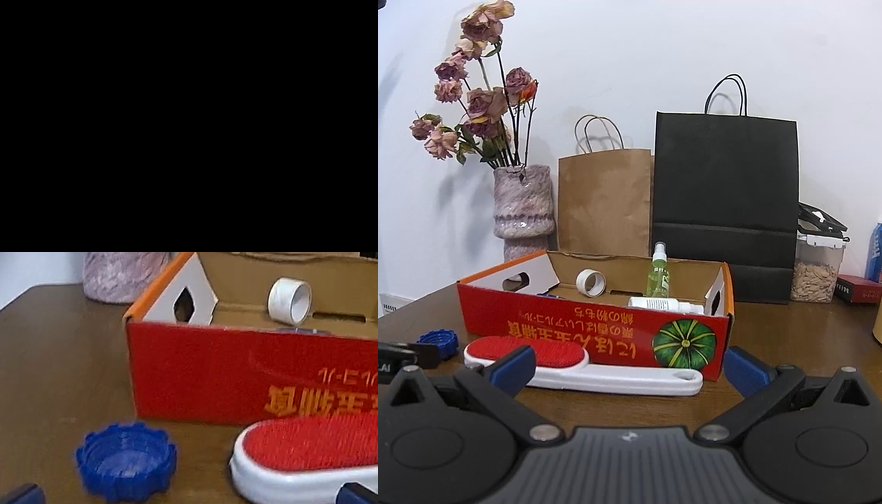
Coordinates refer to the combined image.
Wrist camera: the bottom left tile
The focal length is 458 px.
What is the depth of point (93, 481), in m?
0.227
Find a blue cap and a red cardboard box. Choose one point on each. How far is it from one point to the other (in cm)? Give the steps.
Blue cap: pixel (125, 463), depth ≈ 24.4 cm
Red cardboard box: pixel (353, 389), depth ≈ 26.7 cm
Offset across the image ≈ 14.0 cm
Depth offset = 26.7 − 24.4 = 2.3 cm
Total distance = √(offset across the image² + depth offset²) = √(14.0² + 2.3²) = 14.2 cm
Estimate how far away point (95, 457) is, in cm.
24.4
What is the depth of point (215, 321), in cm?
46.3
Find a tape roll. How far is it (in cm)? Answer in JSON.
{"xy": [290, 300], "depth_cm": 43.0}
